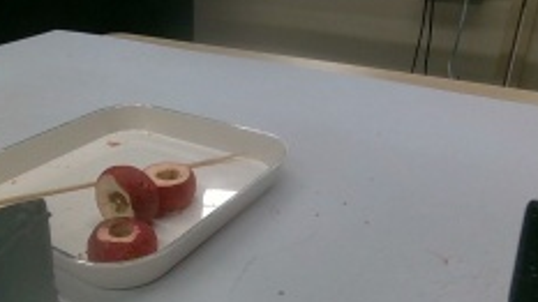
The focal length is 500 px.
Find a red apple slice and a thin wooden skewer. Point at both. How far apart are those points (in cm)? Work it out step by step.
Red apple slice: pixel (125, 190), depth ≈ 23.3 cm
Thin wooden skewer: pixel (61, 192), depth ≈ 28.3 cm
Gap across the image ≈ 4.8 cm
Depth gap = 28.3 − 23.3 = 5.0 cm
Distance = √(gap across the image² + depth gap²) = √(4.8² + 5.0²) = 6.9 cm
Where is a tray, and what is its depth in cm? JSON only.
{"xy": [139, 134], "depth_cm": 35.3}
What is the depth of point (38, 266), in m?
0.079
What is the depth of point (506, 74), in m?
1.349
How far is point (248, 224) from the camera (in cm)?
25.4
